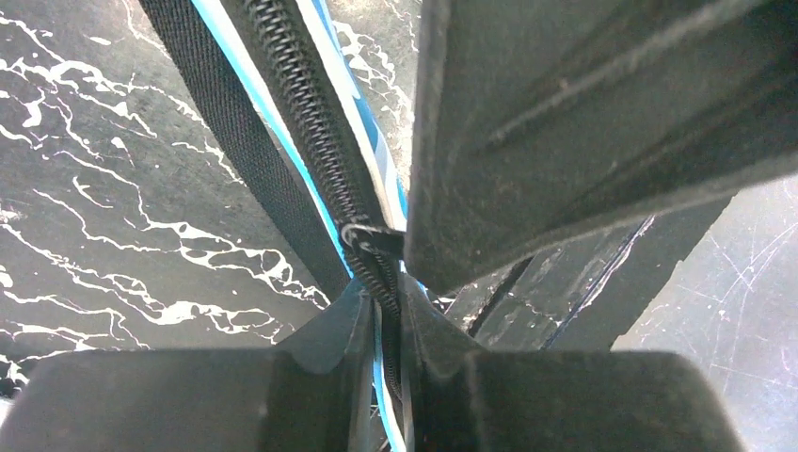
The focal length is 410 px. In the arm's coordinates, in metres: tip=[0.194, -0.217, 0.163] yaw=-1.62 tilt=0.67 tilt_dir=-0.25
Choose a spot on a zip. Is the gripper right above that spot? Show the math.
Zip: at (295, 87)
Where the gripper would land: (385, 278)
Gap right in the picture ~ -0.026 m
Gap up in the picture ~ 0.061 m
Picture right, in the arm's axes = (cos(yaw), sin(yaw)) = (cos(-1.62), sin(-1.62)) = (-0.049, -0.999)
Picture up, in the arm's axes = (-sin(yaw), cos(yaw)) = (0.999, -0.049)
Move = gap right * picture right + gap up * picture up = -0.026 * (-0.049, -0.999) + 0.061 * (0.999, -0.049) = (0.062, 0.023) m
New position = tip + move = (0.194, -0.217) + (0.062, 0.023) = (0.256, -0.194) m
Length of the move = sqrt(0.062**2 + 0.023**2) = 0.066 m
Lined up (within 0.02 m)? 0.066 >= 0.02, so no
